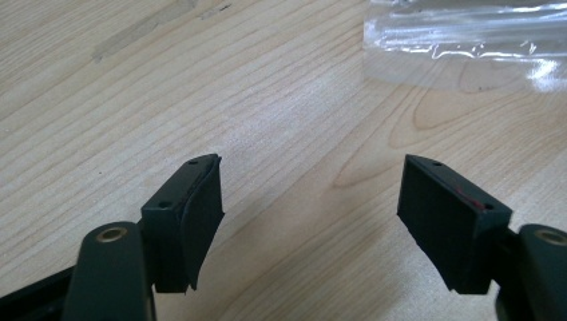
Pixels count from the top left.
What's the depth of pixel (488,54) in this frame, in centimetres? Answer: 13.9 cm.
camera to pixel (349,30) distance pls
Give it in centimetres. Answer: That's 14.5 cm.
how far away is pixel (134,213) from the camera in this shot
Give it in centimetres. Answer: 11.9 cm.
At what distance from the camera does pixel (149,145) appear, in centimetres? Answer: Around 12.8 cm.
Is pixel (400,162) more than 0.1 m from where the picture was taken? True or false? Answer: True.
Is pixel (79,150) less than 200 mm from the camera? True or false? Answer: True.
